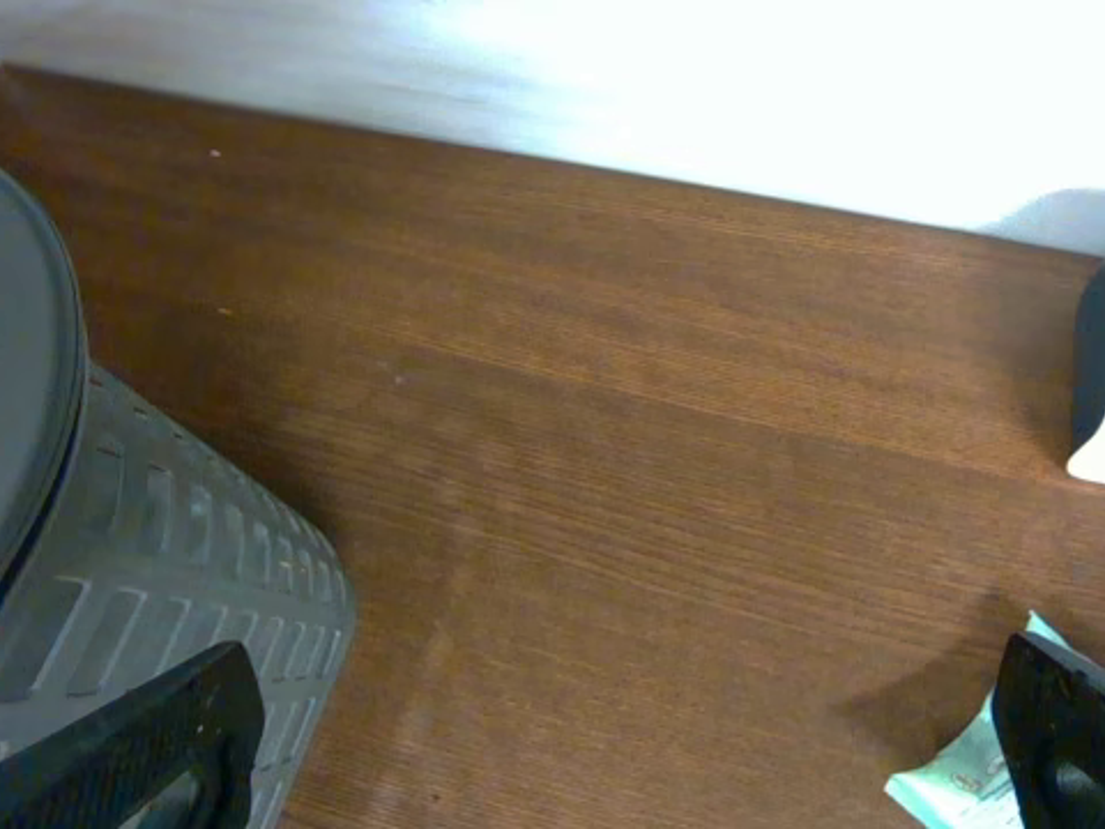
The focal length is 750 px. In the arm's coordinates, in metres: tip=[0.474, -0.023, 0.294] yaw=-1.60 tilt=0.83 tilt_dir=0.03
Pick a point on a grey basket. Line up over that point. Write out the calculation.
Grey basket: pixel (102, 553)
Spot straight below the gripper: (663, 701)
Offset right in the image ≈ -0.138 m
Offset up in the image ≈ 0.031 m
Image right, in the arm's axes = (cos(yaw), sin(yaw)) = (cos(-1.60), sin(-1.60)) = (-0.029, -1.000)
Image up, in the arm's axes = (-sin(yaw), cos(yaw)) = (1.000, -0.029)
Move = offset right * image right + offset up * image up = -0.138 * (-0.029, -1.000) + 0.031 * (1.000, -0.029) = (0.035, 0.137) m
Goal = tip + move = (0.474, -0.023) + (0.035, 0.137) = (0.509, 0.114) m
Distance to move = sqrt(0.035^2 + 0.137^2) = 0.141 m
Lined up before moving (within 0.02 m)? 0.141 >= 0.02, so no
